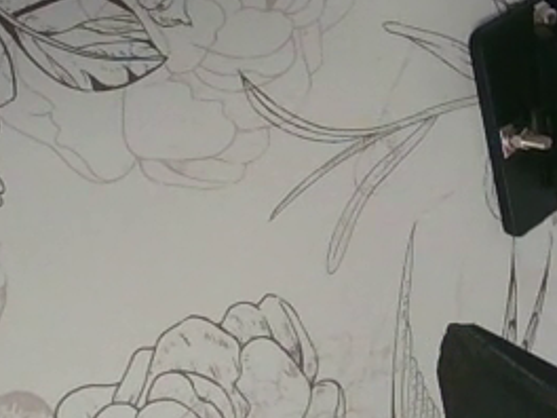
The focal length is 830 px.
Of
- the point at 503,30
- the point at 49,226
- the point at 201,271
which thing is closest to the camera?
the point at 49,226

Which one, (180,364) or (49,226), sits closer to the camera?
(49,226)

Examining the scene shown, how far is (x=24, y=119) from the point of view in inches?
8.29

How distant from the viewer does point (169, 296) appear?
249mm

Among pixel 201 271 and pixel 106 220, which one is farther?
pixel 201 271

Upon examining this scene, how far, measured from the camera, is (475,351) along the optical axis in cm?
13.4

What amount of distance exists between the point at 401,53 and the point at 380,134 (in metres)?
0.03

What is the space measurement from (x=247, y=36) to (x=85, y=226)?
0.07 m

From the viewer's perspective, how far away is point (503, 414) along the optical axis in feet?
0.40

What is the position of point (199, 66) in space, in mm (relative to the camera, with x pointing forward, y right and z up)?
(237, -23, 41)

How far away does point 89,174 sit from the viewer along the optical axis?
225 mm

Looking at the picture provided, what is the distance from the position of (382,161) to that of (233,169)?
60 mm

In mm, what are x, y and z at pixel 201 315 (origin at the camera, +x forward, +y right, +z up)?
(258, -24, -34)

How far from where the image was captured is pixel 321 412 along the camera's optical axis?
299 mm

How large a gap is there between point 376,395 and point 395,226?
66mm

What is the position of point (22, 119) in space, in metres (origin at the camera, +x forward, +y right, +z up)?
(0.210, -0.066, 0.023)

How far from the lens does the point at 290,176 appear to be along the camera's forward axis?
0.868 ft

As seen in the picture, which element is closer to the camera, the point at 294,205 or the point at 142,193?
the point at 142,193

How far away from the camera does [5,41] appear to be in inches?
7.99

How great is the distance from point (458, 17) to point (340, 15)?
51 millimetres

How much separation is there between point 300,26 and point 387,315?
11.3 cm

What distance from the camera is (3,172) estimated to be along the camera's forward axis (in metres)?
0.21

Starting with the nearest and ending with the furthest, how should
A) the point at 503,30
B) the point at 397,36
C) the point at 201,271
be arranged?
the point at 201,271 → the point at 397,36 → the point at 503,30
